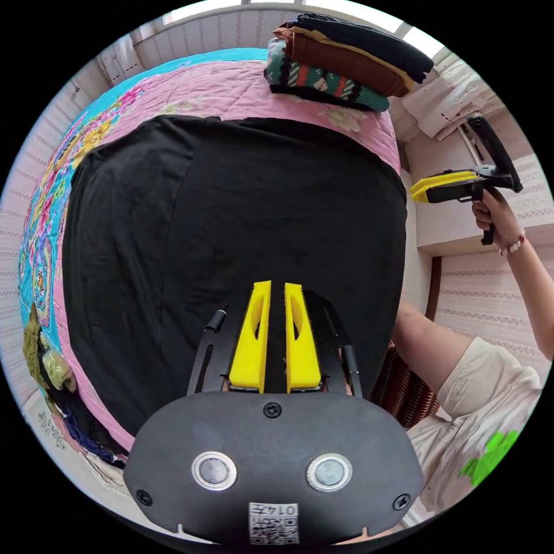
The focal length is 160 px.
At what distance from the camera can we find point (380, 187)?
0.854ft

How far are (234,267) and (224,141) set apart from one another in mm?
246

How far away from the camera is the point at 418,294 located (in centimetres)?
105.4

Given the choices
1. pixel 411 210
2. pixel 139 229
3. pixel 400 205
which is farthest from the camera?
pixel 411 210

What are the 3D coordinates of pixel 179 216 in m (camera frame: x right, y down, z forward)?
(-0.165, -0.111, 0.226)

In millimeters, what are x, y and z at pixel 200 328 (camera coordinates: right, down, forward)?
(-126, 73, 238)

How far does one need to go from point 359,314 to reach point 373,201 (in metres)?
0.217

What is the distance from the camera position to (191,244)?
23.1 centimetres

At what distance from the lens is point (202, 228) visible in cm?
23.2

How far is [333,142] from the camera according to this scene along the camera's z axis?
24.1 centimetres

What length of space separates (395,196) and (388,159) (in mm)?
118

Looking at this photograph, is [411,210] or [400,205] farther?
[411,210]

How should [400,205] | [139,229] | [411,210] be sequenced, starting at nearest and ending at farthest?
[139,229] < [400,205] < [411,210]

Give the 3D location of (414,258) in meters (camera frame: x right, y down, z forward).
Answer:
(1.095, -0.193, 1.026)

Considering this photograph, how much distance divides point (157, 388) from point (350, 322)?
38.7 cm

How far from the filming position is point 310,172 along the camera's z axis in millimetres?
244

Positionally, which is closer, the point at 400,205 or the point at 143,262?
the point at 143,262

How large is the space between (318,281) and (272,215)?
0.421ft

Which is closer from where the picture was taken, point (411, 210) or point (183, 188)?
point (183, 188)

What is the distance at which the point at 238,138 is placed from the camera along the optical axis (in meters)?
0.227

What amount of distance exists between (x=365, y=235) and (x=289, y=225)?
139 mm

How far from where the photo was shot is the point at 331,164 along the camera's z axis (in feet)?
0.810

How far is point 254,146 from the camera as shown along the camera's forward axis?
23.1 cm
